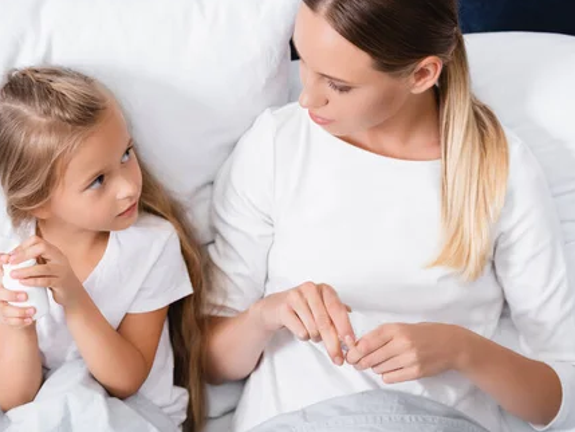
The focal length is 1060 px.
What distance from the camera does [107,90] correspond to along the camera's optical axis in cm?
136

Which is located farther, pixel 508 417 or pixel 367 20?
pixel 508 417

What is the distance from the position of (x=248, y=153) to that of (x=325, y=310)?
0.29m

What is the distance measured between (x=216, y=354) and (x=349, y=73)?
0.43 m

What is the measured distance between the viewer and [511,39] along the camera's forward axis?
1.60m

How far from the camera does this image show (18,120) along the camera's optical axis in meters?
1.27

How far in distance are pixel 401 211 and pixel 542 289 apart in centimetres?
21

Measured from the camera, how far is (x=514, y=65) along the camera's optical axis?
155 centimetres

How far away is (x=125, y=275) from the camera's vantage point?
4.46 ft

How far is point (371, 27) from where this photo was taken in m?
1.22

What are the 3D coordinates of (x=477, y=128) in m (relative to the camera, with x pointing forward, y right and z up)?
(1.38, 0.25, 0.11)

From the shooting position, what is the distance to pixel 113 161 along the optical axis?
1274 millimetres

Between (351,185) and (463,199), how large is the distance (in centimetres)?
14

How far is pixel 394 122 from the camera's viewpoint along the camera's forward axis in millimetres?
1392

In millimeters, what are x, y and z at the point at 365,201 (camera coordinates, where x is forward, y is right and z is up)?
(1381, 101, 18)

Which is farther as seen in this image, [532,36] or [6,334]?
[532,36]

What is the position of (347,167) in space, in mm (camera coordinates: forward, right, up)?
(1387, 79, 64)

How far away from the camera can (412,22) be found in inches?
48.9

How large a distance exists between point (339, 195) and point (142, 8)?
0.37 m

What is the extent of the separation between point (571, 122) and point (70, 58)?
0.70 metres
